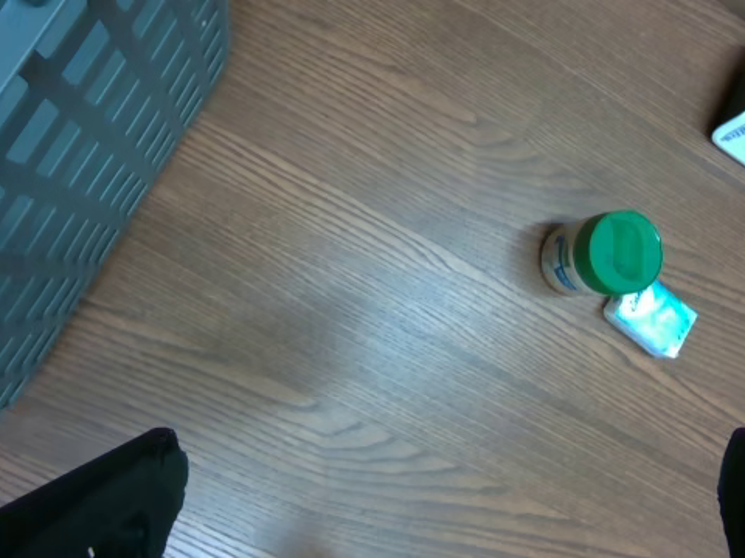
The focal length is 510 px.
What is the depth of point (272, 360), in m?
0.401
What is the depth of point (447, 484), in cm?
43.0
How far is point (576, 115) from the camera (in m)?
0.476
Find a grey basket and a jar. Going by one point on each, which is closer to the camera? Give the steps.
Grey basket: pixel (73, 79), depth ≈ 19.1 cm
Jar: pixel (601, 250), depth ≈ 37.9 cm
Depths: 19.1 < 37.9
Closer to the camera: grey basket
